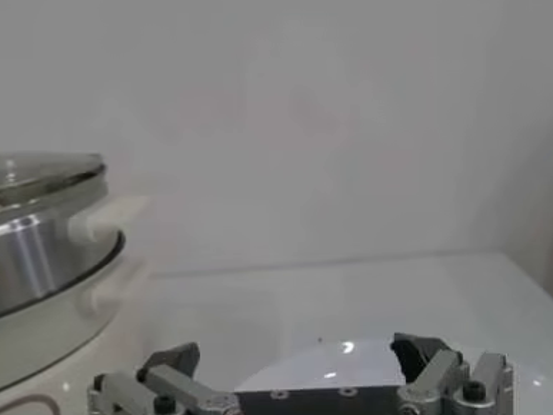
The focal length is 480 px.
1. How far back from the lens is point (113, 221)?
approximately 364 millimetres
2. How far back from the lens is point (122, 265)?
approximately 412 millimetres
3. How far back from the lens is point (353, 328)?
approximately 536 millimetres
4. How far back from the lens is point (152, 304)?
approximately 653 millimetres
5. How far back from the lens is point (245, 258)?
approximately 717 millimetres
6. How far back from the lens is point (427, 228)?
approximately 699 millimetres
